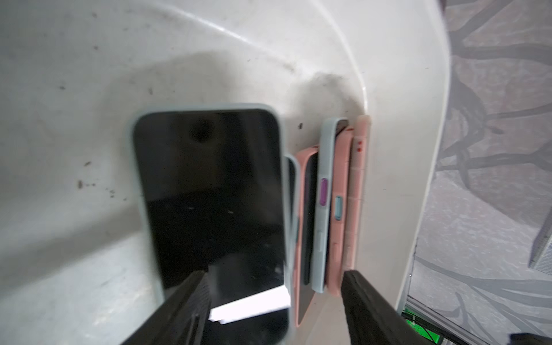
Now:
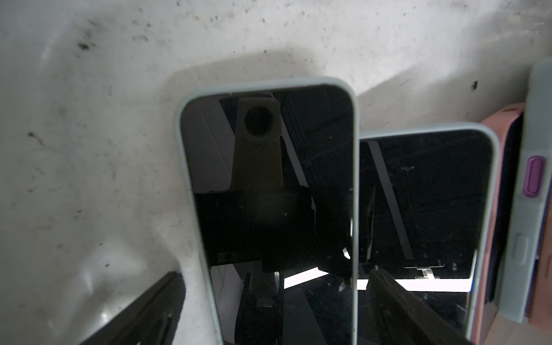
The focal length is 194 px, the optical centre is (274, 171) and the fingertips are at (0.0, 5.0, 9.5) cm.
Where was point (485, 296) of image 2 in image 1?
[300, 280]
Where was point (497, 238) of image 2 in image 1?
[306, 235]
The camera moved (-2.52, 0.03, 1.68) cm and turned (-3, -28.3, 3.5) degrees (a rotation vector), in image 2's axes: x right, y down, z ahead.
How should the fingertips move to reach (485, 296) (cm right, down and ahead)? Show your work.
In image 1: (300, 280)
Lens distortion: small
With the camera's turn undone = (300, 280) rotated by (3, 28.3, -3.5) degrees = (420, 285)
Shift in x = 420 - 485 = -65 px
Pixels from centre = 420 - 274 = 146 px
Depth = (focal length * move right - pixels from centre * move ahead) / shift = (194 * (-2.52) - 146 * 1.68) / (-65) = (-488.88 - 245.28) / (-65) = -734.16 / (-65) = 11.3 cm
Right of the camera ≈ 12.3 cm
Down from the camera ≈ 6.8 cm
From the fingertips = (right, down, depth) - fingertips = (12.3, 6.8, 11.3) - (0.0, 5.0, 9.5) = (12.3, 1.8, 1.8) cm
Between the fingers? no
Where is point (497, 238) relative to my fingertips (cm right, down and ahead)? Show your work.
In image 1: (306, 235)
Lens distortion: small
With the camera's turn undone = (306, 235) rotated by (3, 28.3, -3.5) degrees = (427, 232)
Shift in x = 427 - 497 = -70 px
Pixels from centre = 427 - 274 = 153 px
Depth = (focal length * move right - pixels from centre * move ahead) / shift = (194 * (-2.52) - 153 * 1.68) / (-70) = (-488.88 - 257.04) / (-70) = -745.92 / (-70) = 10.7 cm
Right of the camera ≈ 12.4 cm
Down from the camera ≈ 3.5 cm
From the fingertips = (right, down, depth) - fingertips = (12.4, 3.5, 10.7) - (0.0, 5.0, 9.5) = (12.4, -1.5, 1.2) cm
Between the fingers? no
